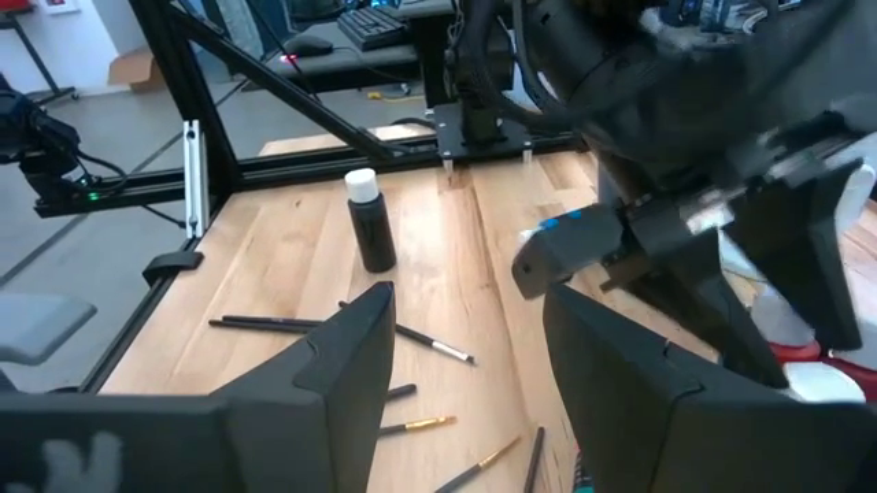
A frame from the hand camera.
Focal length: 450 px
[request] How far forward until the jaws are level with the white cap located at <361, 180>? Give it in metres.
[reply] 0.287 m
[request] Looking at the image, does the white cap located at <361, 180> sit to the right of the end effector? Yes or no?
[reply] no
